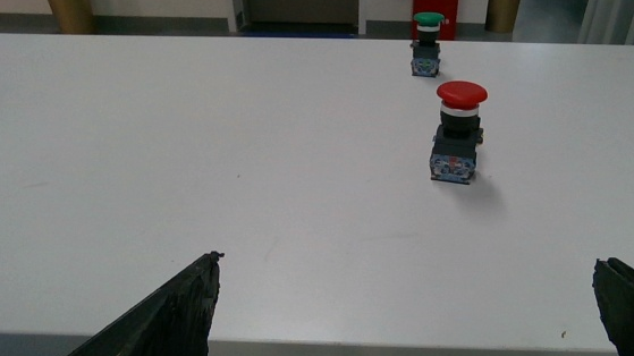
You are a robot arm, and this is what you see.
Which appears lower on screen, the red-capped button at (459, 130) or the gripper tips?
The gripper tips
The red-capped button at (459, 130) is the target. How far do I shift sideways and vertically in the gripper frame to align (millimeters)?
Right: 65 mm / down: 78 mm
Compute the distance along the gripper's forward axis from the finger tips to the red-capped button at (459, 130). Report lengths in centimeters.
23.5 cm
